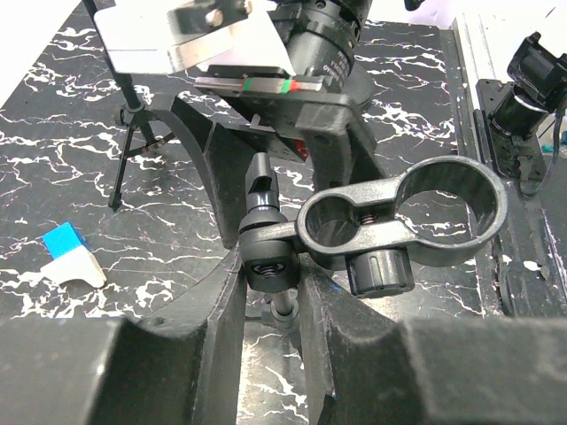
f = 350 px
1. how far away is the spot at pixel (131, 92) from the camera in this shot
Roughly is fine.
Around 40 centimetres
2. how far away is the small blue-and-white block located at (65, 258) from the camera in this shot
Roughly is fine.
Around 38 centimetres
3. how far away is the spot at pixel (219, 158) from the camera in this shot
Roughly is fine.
Around 23 centimetres
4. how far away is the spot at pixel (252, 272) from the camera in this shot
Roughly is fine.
Around 12 centimetres
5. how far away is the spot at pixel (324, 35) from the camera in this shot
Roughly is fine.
Around 19 centimetres
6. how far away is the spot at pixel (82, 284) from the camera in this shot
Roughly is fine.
Around 40 centimetres
